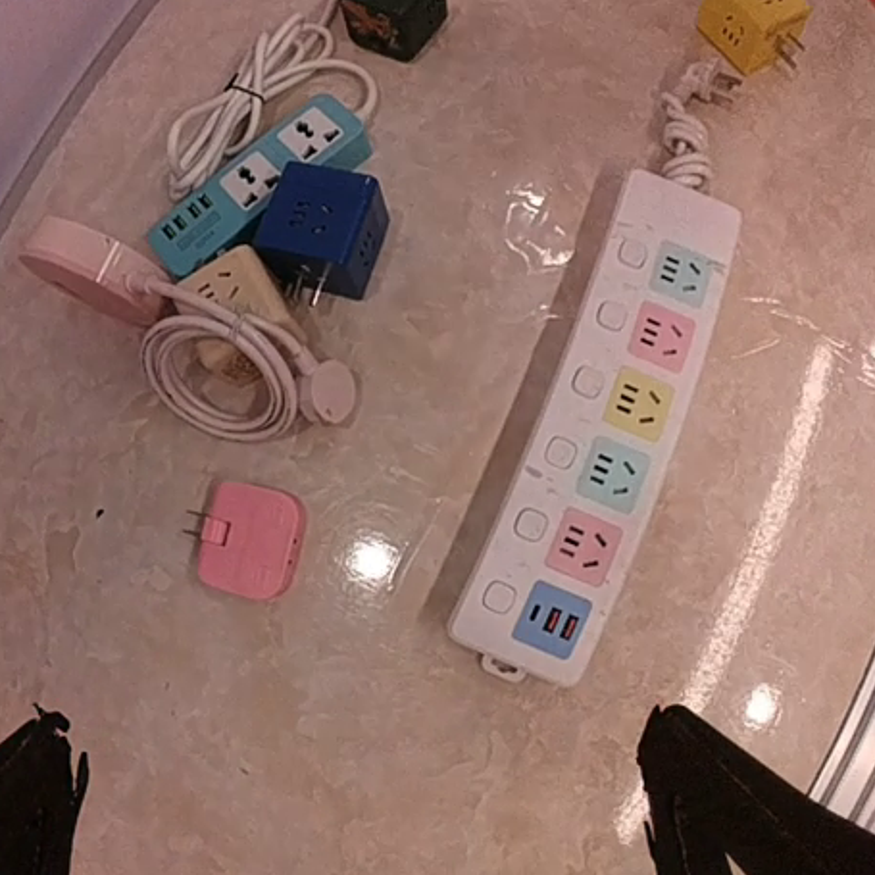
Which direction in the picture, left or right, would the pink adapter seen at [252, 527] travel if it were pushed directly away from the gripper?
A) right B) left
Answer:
B
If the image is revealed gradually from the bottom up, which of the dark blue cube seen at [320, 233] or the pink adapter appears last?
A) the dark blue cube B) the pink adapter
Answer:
A
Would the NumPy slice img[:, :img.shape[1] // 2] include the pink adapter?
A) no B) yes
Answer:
B
